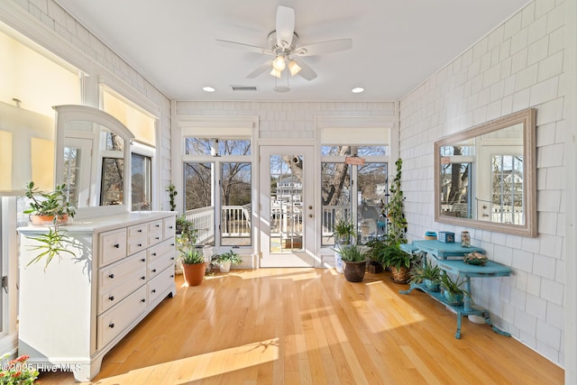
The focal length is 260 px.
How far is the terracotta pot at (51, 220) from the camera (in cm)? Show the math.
Edges: (29, 219), (69, 219)
Actual span ≈ 28.0 cm
Apparent span = 69 - 29 = 40 px
Distance = focal length × actual span / apparent span = 260 × 28.0 / 40 = 182.0 cm
